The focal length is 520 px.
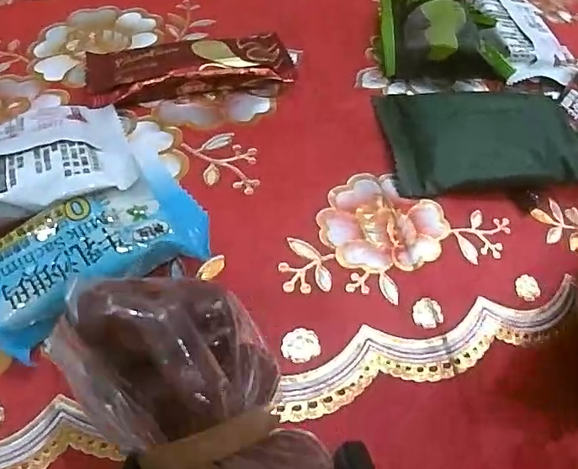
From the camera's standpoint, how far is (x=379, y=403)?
15.8 cm

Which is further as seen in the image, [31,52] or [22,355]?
[31,52]

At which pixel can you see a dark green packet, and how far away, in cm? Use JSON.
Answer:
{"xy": [481, 144], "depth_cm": 20.5}

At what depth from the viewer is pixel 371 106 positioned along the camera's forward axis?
22.1 cm

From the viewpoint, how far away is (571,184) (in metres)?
0.226

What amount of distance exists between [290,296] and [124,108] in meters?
0.101

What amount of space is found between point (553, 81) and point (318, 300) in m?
0.200

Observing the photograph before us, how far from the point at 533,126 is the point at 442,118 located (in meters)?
0.043

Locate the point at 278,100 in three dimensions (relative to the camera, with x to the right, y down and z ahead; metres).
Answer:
(-0.004, -0.057, 0.212)

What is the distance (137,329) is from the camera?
91 mm

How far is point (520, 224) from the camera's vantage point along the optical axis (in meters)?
0.206

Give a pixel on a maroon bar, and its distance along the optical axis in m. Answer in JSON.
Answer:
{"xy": [195, 69], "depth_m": 0.198}

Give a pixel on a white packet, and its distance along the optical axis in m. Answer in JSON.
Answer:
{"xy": [18, 174], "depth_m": 0.140}

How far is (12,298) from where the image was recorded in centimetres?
13.0

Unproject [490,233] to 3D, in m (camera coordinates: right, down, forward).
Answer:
(0.082, -0.003, 0.200)

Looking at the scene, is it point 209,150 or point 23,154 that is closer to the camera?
point 23,154

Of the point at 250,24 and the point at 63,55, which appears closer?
the point at 63,55

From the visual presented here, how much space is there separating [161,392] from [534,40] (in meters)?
0.262

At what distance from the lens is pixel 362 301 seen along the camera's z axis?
17.4cm

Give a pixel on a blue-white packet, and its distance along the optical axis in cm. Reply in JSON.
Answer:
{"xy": [77, 258], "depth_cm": 13.9}

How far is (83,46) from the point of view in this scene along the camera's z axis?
0.696 ft
